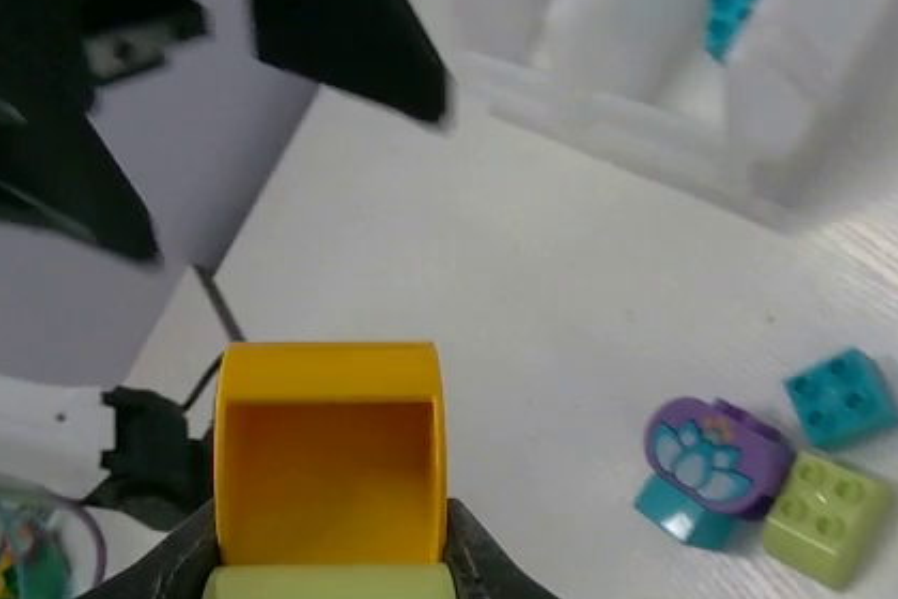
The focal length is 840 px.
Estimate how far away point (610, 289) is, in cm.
46.2
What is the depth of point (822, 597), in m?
0.345
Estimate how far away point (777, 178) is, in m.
0.393
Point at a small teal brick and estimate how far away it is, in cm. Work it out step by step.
Pixel: (706, 529)
Endpoints: (640, 492), (728, 541)
Apparent size = sqrt((728 - 640)^2 + (541 - 492)^2) = 101 px
Real size ≈ 4.3 cm
Depth = focal length * real size / apparent size = 840 * 4.3 / 101 = 35.8 cm
